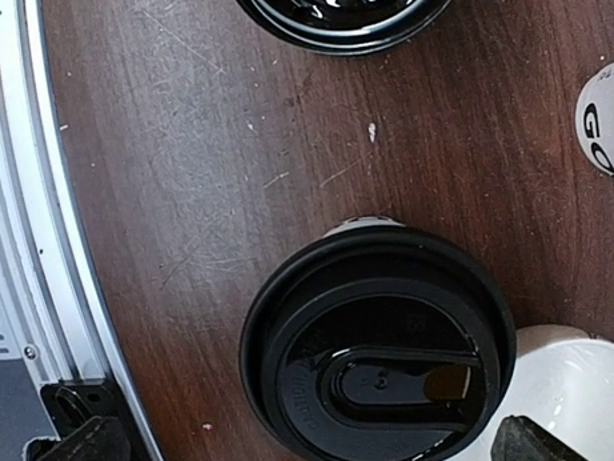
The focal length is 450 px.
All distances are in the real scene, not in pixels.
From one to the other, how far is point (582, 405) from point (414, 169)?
16.4 centimetres

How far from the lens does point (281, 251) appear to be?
246 millimetres

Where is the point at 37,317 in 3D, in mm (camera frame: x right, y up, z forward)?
(-187, -62, 273)

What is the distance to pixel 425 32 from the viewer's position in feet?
0.707

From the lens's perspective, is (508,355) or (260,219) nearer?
(508,355)

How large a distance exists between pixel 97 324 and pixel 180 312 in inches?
2.45

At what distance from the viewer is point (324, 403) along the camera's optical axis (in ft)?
0.413

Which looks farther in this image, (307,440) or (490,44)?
(490,44)

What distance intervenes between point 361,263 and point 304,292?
0.018 m

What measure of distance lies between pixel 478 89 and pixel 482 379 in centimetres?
16.0

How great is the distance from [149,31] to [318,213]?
14.2 cm

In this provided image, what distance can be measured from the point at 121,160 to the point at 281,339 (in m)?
0.174

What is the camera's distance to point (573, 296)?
235 mm

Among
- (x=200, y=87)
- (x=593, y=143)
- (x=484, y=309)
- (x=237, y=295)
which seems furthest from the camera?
(x=237, y=295)

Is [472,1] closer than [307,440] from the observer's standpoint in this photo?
No

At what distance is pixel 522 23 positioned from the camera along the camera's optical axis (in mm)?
208

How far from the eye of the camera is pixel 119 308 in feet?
0.870

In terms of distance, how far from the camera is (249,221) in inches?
9.65

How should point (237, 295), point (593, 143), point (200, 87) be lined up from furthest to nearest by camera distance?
point (237, 295) > point (200, 87) > point (593, 143)

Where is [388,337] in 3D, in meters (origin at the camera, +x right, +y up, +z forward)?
(0.022, -0.030, 0.121)

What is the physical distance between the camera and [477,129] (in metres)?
0.223

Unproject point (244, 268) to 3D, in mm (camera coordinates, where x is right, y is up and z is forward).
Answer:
(-35, -21, 251)

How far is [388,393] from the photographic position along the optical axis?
0.419 feet
